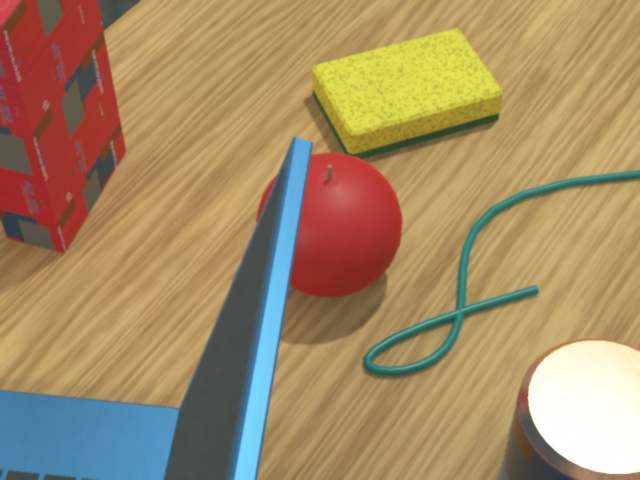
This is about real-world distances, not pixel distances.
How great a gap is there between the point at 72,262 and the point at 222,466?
0.339 m

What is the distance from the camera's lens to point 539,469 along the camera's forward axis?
493 mm

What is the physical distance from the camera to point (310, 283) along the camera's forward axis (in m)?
0.631

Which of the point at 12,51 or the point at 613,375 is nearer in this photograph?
the point at 613,375

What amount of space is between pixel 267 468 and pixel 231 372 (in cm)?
19.1

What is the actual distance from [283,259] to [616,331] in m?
0.310

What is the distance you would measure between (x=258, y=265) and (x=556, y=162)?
356 millimetres

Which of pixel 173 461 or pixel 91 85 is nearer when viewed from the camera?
pixel 173 461

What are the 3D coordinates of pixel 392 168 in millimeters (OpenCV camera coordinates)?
(46, -45, 735)

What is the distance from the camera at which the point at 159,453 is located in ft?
1.941

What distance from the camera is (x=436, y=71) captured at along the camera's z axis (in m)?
0.753

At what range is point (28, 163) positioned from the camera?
63.3 centimetres

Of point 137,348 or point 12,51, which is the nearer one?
point 12,51

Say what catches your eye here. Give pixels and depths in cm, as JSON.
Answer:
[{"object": "sponge", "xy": [405, 94], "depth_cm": 74.0}]

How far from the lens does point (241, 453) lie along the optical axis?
1.169ft

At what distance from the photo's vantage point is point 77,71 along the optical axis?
0.646 meters

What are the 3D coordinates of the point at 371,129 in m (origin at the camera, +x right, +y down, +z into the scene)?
(0.032, -0.069, 0.722)

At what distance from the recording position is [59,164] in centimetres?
65.3
